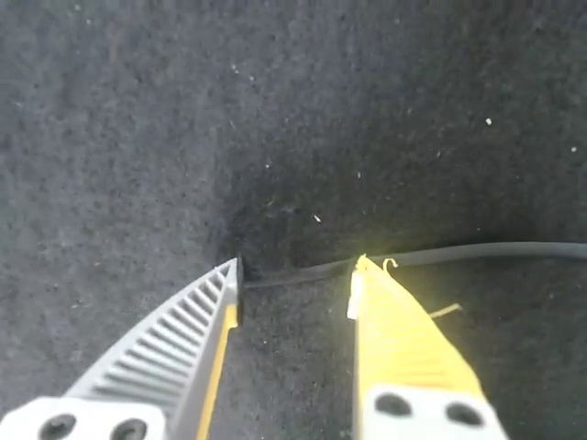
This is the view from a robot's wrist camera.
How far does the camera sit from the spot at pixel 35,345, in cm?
12.9 cm, roughly.
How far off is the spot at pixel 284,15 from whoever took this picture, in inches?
Looks like 3.9 in.
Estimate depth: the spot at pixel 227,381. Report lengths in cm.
Roughly 13.5 cm from the viewpoint.
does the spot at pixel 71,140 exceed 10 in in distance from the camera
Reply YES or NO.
NO
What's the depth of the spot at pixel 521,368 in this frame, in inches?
Approximately 5.2 in.
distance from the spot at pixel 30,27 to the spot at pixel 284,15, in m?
It's about 0.060 m.
